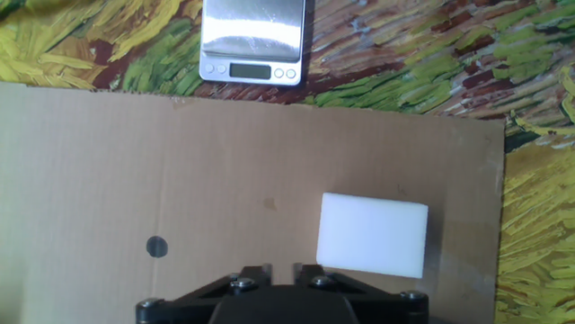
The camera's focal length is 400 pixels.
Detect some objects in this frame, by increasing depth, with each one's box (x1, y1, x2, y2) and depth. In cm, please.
1. white foam block: [316, 193, 429, 278]; 38.7 cm
2. brown cardboard sheet: [0, 84, 504, 324]; 41.6 cm
3. silver digital scale: [199, 0, 305, 86]; 41.7 cm

